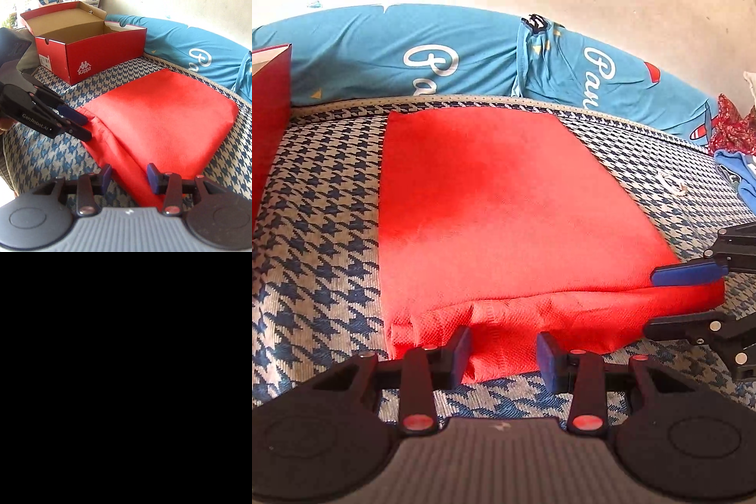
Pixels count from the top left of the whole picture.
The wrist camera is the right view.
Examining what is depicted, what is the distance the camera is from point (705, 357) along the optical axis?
0.183 metres

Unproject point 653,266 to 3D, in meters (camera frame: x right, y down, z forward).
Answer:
(0.125, 0.010, 0.219)

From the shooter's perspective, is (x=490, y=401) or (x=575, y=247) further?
(x=575, y=247)

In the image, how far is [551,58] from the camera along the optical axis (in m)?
0.418

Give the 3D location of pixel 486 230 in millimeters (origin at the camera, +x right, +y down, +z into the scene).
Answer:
(-13, -16, 210)

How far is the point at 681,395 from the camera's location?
0.061 m

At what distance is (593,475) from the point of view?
0.039 meters

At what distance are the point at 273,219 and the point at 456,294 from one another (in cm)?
16.8

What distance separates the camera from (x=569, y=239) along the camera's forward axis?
0.222 meters

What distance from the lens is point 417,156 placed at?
0.258 meters

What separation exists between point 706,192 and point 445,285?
1.660ft

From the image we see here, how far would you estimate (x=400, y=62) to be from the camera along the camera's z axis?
34.2cm

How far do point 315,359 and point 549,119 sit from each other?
0.378m

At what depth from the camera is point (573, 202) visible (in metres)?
0.260

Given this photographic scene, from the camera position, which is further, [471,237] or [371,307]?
[471,237]

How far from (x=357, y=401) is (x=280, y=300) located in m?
0.126

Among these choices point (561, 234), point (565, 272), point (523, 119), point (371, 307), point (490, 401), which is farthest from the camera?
point (523, 119)
